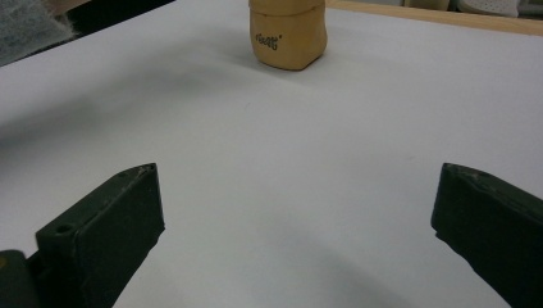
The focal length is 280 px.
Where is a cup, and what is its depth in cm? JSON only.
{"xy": [287, 32], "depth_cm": 27.0}
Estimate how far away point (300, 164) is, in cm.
20.0
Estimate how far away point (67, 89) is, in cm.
35.8
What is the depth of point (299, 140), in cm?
21.9
